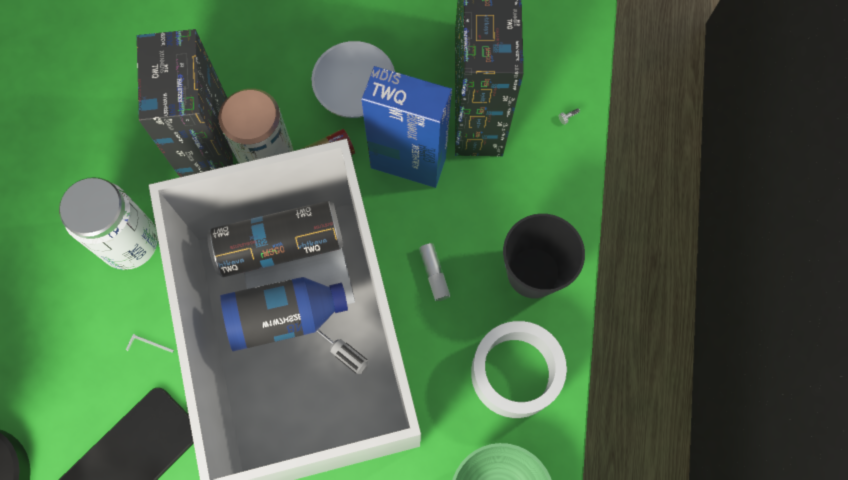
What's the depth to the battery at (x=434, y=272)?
38.6 in.
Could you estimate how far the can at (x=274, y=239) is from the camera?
34.5 in.
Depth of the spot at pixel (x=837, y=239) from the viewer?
43.1 in.
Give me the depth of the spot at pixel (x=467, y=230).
40.0 in.
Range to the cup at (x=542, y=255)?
39.5 in.
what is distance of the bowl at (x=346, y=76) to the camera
42.1 in.
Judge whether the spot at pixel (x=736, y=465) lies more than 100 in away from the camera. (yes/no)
No.
